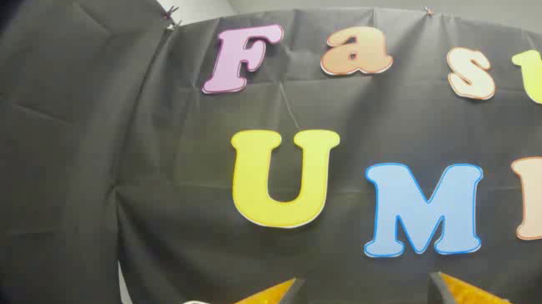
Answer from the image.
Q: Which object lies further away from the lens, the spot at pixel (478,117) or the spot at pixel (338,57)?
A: spot at pixel (338,57)
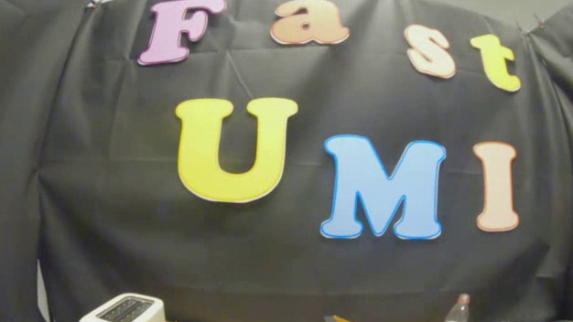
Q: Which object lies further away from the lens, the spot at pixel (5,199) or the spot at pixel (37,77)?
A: spot at pixel (37,77)
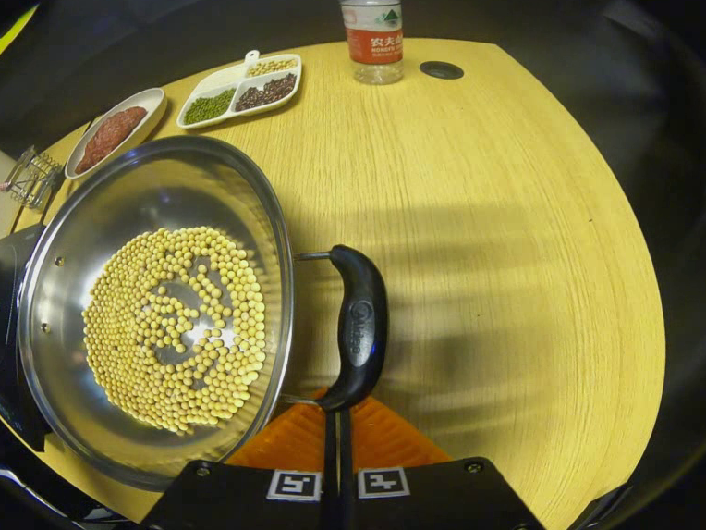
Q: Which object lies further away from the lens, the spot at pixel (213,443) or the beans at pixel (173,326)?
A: beans at pixel (173,326)
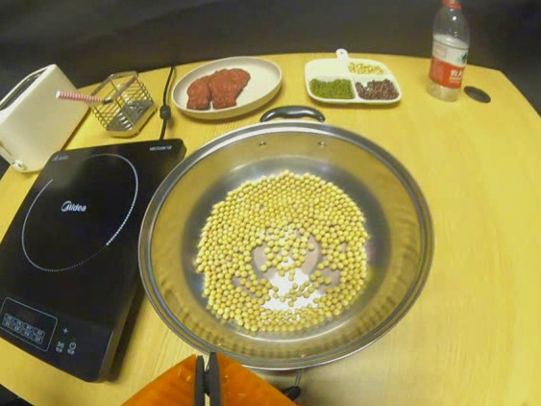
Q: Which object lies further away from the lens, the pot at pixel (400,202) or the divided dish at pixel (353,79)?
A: divided dish
